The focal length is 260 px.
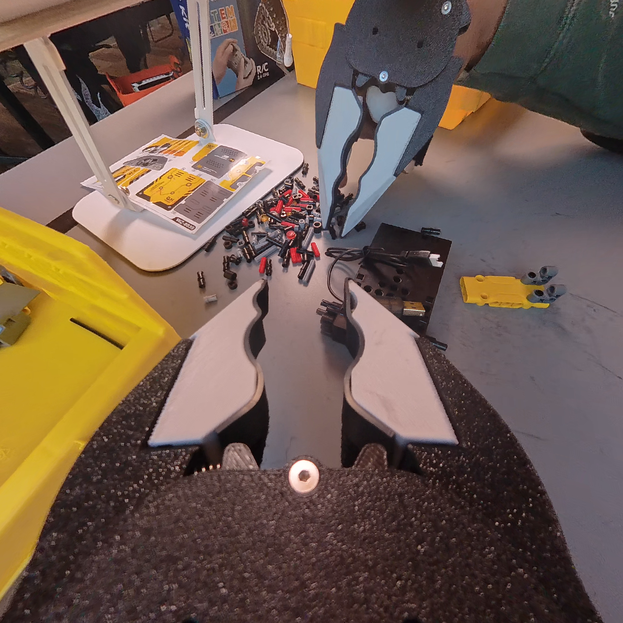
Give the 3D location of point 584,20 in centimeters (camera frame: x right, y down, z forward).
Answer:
(19.1, -20.4, 18.3)

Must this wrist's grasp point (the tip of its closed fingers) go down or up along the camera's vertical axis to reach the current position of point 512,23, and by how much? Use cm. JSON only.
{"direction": "up", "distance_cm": 19.2}

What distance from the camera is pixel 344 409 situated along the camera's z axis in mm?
77

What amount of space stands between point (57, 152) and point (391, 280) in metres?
0.474

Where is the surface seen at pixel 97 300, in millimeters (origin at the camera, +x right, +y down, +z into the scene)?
(-126, -6, 153)

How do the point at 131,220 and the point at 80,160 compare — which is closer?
the point at 131,220

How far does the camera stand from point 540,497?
53 mm

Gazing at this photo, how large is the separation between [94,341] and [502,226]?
14.02 inches

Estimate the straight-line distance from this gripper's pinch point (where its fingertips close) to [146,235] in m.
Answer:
0.199

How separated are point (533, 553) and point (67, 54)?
244.9 centimetres

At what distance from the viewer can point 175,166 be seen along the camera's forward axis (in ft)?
0.969

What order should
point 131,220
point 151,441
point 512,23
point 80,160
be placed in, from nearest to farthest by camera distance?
1. point 151,441
2. point 512,23
3. point 131,220
4. point 80,160

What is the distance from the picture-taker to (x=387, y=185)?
0.208 metres

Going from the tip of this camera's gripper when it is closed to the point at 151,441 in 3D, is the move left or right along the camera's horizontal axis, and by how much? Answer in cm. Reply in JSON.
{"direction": "left", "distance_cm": 3.8}

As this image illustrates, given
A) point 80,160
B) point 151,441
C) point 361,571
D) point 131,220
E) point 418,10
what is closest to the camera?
point 361,571

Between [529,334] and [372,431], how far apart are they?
0.595ft

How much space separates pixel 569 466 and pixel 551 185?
0.265 metres

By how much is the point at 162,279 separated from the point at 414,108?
0.237 m

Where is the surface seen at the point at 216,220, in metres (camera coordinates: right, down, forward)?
(-0.095, -0.091, 0.260)

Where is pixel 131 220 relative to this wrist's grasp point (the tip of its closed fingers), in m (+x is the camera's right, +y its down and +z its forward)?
(-0.184, -0.079, 0.115)

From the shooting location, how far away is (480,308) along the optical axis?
0.199m

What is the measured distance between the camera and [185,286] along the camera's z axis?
0.737ft

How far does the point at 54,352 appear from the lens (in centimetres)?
19.4

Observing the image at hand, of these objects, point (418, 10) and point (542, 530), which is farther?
point (418, 10)

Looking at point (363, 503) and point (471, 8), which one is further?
point (471, 8)

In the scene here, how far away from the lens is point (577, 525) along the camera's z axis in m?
0.132

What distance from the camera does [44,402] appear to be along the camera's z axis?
0.176m
